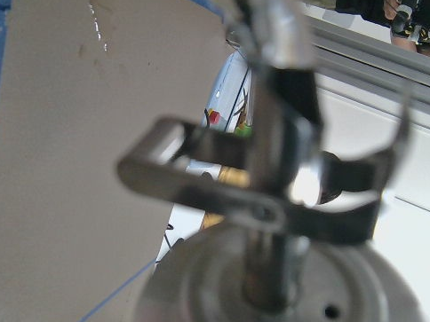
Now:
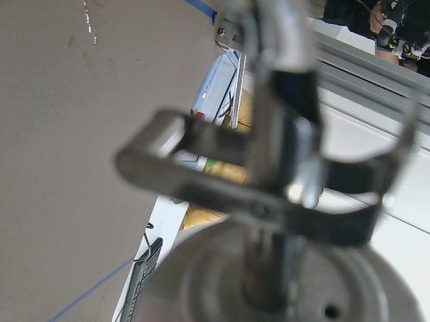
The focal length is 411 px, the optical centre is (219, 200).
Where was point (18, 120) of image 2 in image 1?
[33, 131]
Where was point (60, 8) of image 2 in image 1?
[69, 18]
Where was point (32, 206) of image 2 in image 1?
[52, 214]
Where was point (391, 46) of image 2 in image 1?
[407, 32]
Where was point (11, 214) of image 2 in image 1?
[33, 223]
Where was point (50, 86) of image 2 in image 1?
[63, 95]
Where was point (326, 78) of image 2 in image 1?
[341, 70]
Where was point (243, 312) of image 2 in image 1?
moved
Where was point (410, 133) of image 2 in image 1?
moved
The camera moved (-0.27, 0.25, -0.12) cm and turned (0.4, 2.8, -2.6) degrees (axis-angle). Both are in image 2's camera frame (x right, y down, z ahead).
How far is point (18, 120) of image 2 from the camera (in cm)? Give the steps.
Match in image 1: (33, 131)
Lens distortion: small
With the camera's turn undone = (33, 131) rotated by (-0.4, -2.8, 2.6) degrees = (12, 123)
Disparity in x = 12 - 18 = -6 px, too small to triangulate
Depth ≈ 27.9 cm
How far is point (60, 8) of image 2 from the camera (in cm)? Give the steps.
Match in image 1: (69, 18)
Lens distortion: small
With the camera's turn undone = (69, 18) rotated by (-0.4, -2.8, 2.6) degrees = (55, 11)
Disparity in x = 55 - 60 = -5 px, too small to triangulate
Depth ≈ 26.8 cm
